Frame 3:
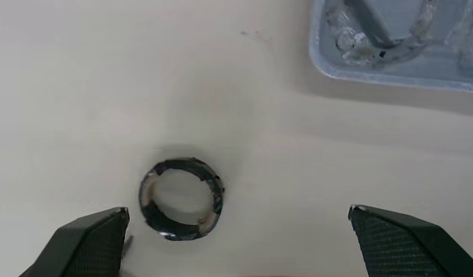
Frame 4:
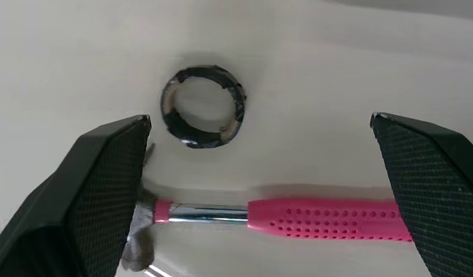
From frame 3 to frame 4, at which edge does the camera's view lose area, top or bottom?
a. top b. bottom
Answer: a. top
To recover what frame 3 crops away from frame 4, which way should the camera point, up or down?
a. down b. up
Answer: a. down
